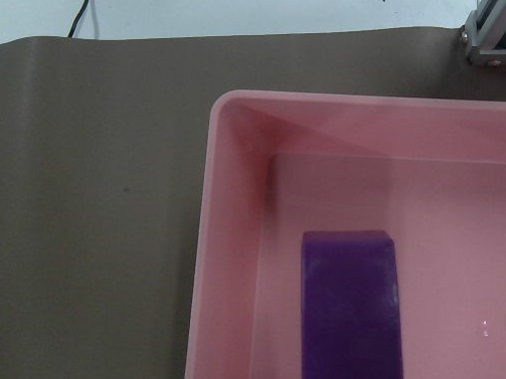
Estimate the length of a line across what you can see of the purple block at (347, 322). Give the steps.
Physical size ≈ 2.8 cm
Endpoints: (302, 322), (399, 322)
Apparent size = 399 - 302 = 97 px
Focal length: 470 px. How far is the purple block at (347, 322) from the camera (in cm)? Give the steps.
Depth = focal length × physical size / apparent size = 470 × 2.8 / 97 = 13.6 cm
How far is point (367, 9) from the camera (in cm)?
46.5
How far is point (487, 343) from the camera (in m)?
0.303
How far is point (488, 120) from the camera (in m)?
0.243
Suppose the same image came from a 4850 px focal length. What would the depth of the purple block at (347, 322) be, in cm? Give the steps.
Depth = focal length × physical size / apparent size = 4850 × 2.8 / 97 = 140.0 cm
